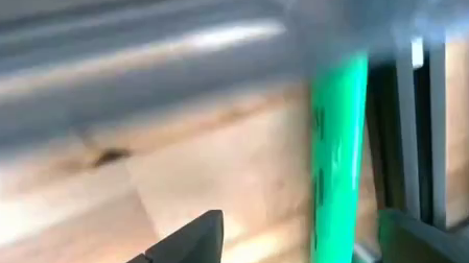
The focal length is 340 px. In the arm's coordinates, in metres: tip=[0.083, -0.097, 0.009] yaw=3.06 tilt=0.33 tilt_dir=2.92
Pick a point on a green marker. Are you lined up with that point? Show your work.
Green marker: pixel (334, 185)
Spot straight below the gripper: (279, 187)
Offset right in the image: about 0.016 m
Offset up in the image: about 0.006 m
Image right, in the arm's axes = (cos(yaw), sin(yaw)) = (cos(3.06), sin(3.06)) = (-0.997, 0.082)
Image up, in the arm's axes = (-sin(yaw), cos(yaw)) = (-0.082, -0.997)
Move = offset right * image right + offset up * image up = 0.016 * (-0.997, 0.082) + 0.006 * (-0.082, -0.997) = (-0.016, -0.005) m
Goal = tip + move = (0.083, -0.097) + (-0.016, -0.005) = (0.067, -0.102) m
Length of the move = sqrt((-0.016)^2 + (-0.005)^2) = 0.017 m
Lined up (within 0.02 m)? 0.017 < 0.02, so yes
